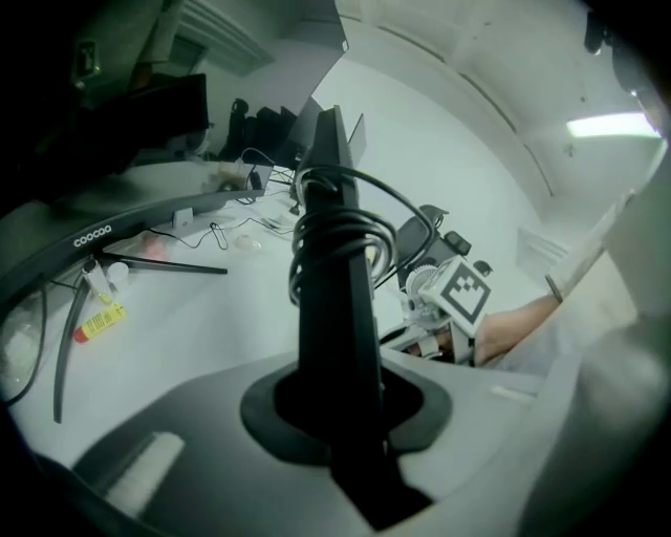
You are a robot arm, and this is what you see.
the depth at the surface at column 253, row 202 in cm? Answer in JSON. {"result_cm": 48.4}
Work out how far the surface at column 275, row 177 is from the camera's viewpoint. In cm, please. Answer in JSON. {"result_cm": 78.3}
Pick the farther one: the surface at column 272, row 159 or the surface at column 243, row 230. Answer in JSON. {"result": "surface at column 243, row 230"}
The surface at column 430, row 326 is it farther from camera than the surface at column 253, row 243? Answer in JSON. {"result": false}
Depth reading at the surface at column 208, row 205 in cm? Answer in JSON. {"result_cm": 28.6}
